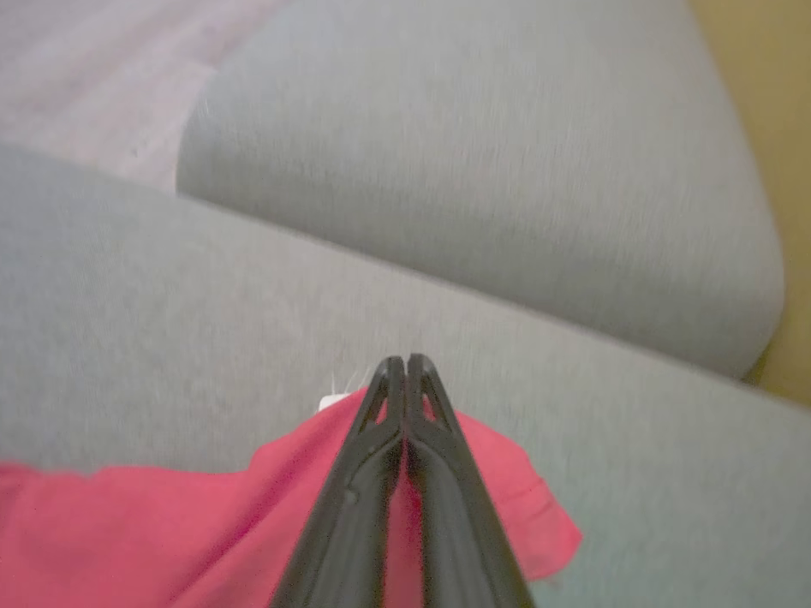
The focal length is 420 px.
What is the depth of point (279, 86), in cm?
36.2
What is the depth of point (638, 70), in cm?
46.7
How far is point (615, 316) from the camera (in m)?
0.34
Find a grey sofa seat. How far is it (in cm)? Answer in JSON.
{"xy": [488, 135], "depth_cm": 35.2}
